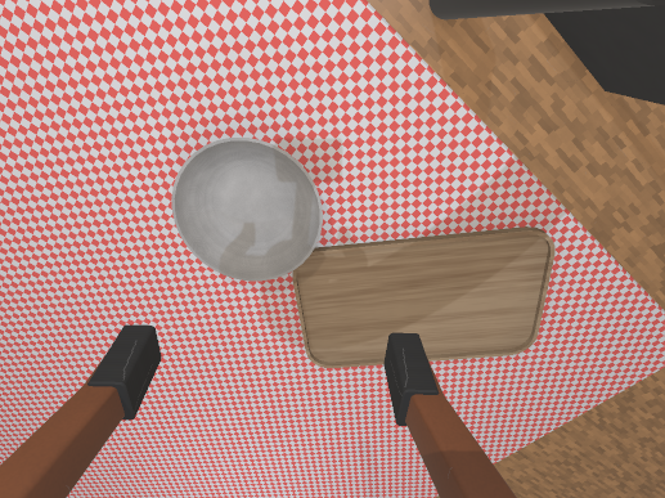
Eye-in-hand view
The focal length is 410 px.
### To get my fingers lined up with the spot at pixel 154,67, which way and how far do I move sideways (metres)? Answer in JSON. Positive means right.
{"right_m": -0.135}

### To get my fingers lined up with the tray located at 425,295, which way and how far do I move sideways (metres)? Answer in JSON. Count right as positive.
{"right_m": 0.153}

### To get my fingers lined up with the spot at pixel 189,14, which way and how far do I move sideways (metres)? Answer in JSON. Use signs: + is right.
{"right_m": -0.095}

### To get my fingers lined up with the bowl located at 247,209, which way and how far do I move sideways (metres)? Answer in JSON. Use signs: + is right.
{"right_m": -0.060}

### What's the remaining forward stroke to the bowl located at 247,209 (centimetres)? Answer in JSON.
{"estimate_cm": 33.1}

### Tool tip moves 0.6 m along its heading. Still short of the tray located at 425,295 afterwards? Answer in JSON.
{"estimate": false}

